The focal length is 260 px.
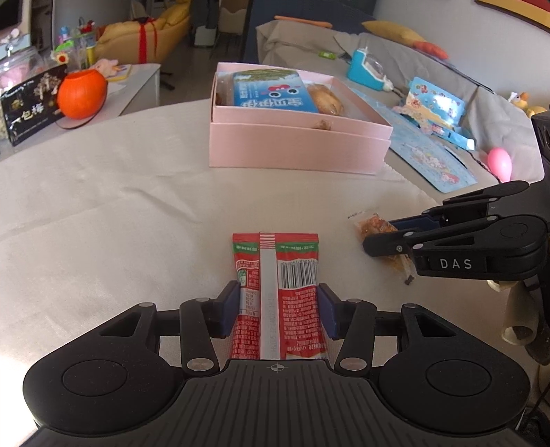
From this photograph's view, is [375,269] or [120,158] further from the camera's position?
[120,158]

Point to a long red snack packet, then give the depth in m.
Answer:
(276, 272), 0.159 m

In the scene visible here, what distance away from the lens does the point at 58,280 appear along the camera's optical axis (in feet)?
0.451

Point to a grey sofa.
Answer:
(488, 119)

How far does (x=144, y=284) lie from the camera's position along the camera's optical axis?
156mm

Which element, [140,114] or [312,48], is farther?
[312,48]

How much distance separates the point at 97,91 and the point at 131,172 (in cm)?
50.8

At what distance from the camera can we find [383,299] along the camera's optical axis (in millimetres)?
182

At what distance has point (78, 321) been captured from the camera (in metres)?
0.124

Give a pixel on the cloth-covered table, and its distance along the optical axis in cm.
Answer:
(120, 206), 19.8 cm

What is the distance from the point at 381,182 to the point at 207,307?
258mm

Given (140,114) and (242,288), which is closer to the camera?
(242,288)

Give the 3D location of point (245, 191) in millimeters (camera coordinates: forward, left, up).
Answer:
(237, 27, 29)

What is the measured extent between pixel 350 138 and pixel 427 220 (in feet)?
0.393

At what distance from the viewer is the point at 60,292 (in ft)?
0.435

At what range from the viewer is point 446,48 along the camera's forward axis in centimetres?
101.4

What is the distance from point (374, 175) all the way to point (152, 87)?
99.9 centimetres

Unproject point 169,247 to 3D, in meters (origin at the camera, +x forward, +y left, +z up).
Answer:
(0.180, 0.078, -0.017)

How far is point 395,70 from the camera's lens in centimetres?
118.8

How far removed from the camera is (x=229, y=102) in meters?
0.290
